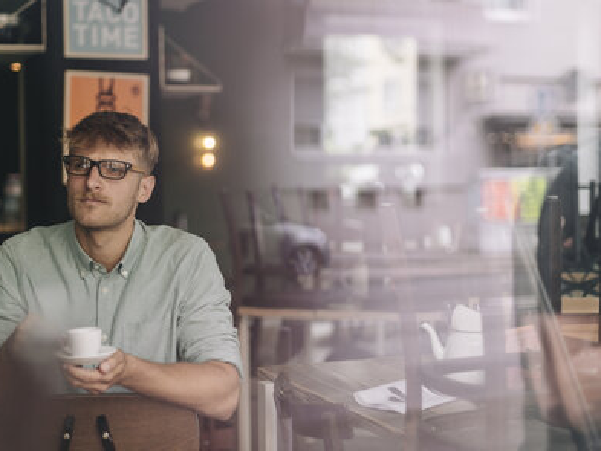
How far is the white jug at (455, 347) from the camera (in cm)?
202.7
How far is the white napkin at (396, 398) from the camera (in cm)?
202.7
